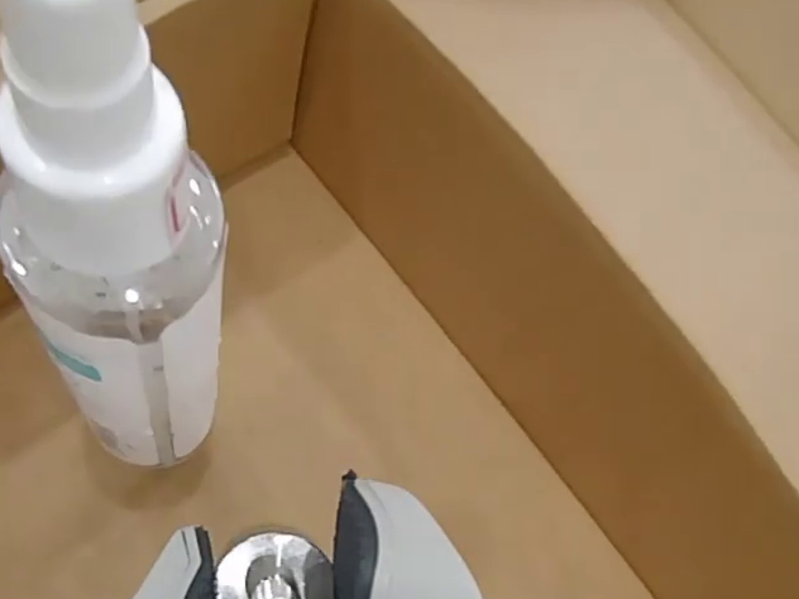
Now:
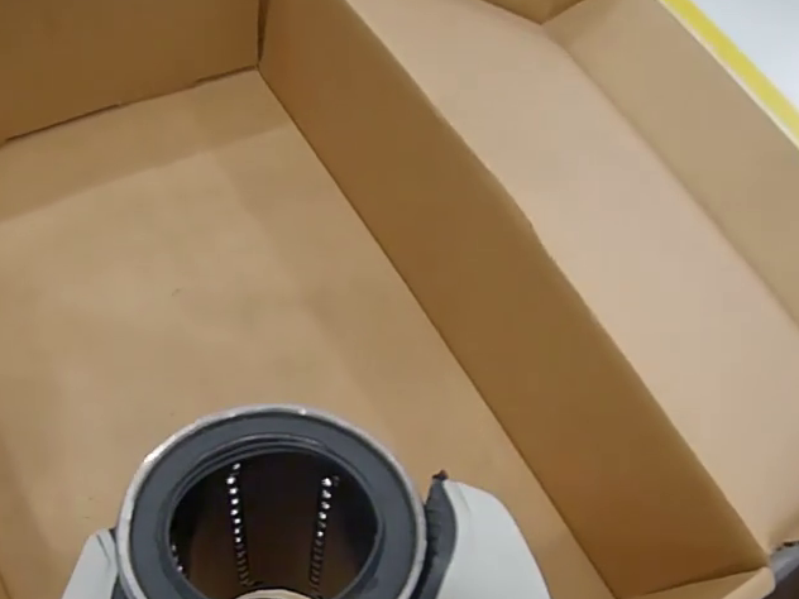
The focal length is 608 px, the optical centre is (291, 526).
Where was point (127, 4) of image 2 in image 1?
out of view
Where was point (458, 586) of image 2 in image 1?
moved
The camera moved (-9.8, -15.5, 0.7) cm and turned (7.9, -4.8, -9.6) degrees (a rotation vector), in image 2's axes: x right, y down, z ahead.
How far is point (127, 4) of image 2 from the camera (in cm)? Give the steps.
Same point in image 1: out of view, so can't triangulate
Estimated depth ≈ 23.9 cm
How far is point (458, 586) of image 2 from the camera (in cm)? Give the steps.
Same point in image 1: it moved, so can't triangulate
Estimated depth ≈ 10.0 cm
